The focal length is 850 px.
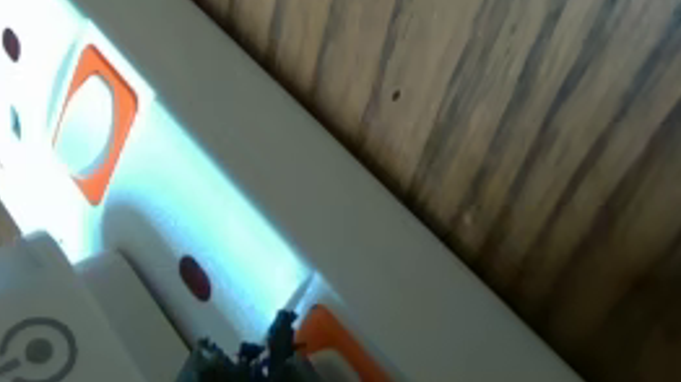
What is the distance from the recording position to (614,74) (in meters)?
0.084

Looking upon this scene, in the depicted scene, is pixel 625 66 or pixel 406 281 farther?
pixel 406 281

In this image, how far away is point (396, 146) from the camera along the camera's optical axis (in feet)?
0.371

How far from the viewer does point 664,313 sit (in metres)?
0.092

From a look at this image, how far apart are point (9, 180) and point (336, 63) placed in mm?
83

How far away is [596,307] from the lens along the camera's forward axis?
0.098 meters

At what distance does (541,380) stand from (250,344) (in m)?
0.034

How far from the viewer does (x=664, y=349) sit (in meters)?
0.094

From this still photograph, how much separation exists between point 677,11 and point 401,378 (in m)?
0.049

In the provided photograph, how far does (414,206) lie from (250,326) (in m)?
0.027

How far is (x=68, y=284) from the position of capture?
0.111 meters

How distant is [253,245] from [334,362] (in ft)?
0.058

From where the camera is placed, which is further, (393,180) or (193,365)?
(393,180)

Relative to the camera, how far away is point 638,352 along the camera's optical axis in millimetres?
96

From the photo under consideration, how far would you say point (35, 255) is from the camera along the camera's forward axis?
0.112 m

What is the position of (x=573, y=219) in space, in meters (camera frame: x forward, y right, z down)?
(0.095, 0.025, 0.003)

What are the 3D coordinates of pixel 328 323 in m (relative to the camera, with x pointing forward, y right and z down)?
(0.104, -0.002, 0.016)

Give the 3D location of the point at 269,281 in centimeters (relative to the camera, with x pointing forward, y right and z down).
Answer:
(10.9, -0.9, 1.1)

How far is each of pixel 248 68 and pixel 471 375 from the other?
5.5cm

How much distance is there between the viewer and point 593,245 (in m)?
0.095
